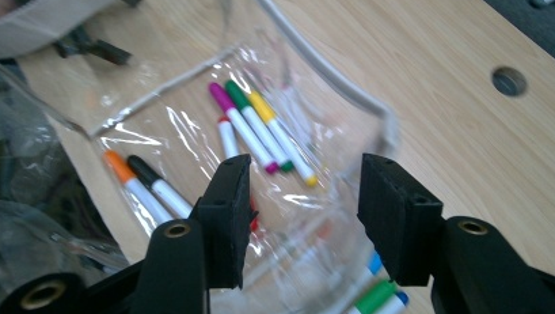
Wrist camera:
Can you tell me whether pixel <246, 64> or pixel <37, 101> is closer to the camera?
Answer: pixel <37, 101>
Looking from the camera, how much further away is pixel <333, 180> than pixel <379, 243> in centimeters? Digits only.
Answer: 25.0
how far is it pixel <278, 151> to pixel <333, 180>
[centimeters] Digits only.
Answer: 7.0
